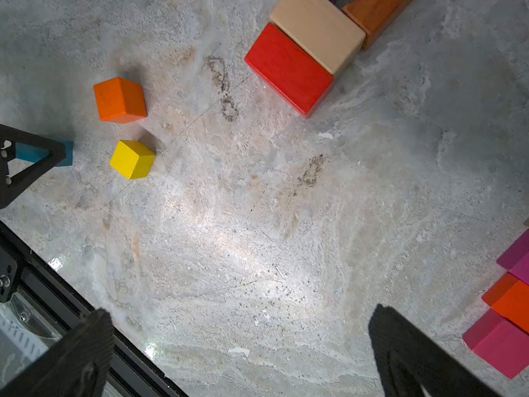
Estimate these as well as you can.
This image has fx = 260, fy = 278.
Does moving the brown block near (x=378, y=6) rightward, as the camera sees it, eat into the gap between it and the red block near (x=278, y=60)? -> No
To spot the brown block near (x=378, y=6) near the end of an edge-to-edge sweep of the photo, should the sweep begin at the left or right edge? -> Left
